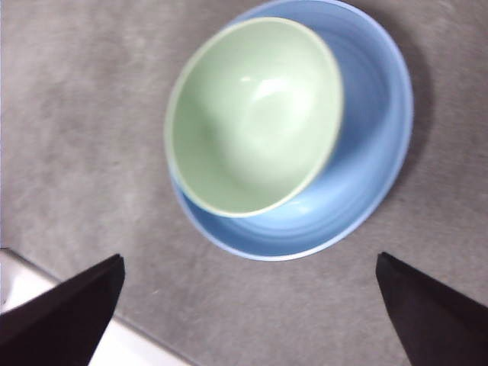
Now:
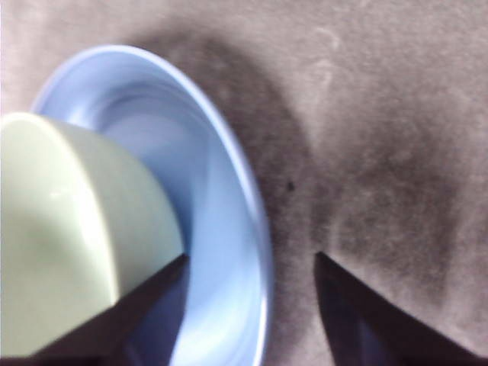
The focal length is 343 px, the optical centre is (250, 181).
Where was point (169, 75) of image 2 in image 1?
[340, 17]
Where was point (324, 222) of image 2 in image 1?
[433, 108]
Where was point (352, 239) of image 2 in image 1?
[452, 116]
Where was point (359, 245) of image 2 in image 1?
[456, 119]
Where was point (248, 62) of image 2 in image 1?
[388, 18]
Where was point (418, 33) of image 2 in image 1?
out of view
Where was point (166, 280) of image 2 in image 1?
on the gripper
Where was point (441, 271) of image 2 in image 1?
out of view
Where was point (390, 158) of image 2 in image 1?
[480, 69]
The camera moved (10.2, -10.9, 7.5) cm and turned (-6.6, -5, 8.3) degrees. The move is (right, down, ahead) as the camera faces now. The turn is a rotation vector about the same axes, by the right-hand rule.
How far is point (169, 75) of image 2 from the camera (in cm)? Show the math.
In image 1: (340, 17)
Lens distortion: small
With the camera's turn undone = (340, 17) rotated by (6.6, 5, -8.3) degrees = (350, -55)
Parallax in x = 350 - 169 = 181 px
Pixels from centre = 350 - 250 = 100 px
Depth = (focal length * move right - pixels from centre * move ahead) / parallax = (343 * 10.2 - 100 * 7.5) / 181 = (3498.6 - 750) / 181 = 2748.6 / 181 = 15.2 cm
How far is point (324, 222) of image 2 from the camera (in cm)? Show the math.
In image 1: (433, 108)
Lens distortion: small
With the camera's turn undone = (433, 108) rotated by (6.6, 5, -8.3) degrees = (464, 30)
Parallax in y = 30 - 222 = -192 px
Pixels from centre = 30 - 181 = -151 px
Depth = (focal length * move down - pixels from centre * move ahead) / parallax = (343 * (-10.9) - (-151) * 7.5) / (-192) = (-3738.7 - (-1132.5)) / (-192) = -2606.2 / (-192) = 13.6 cm
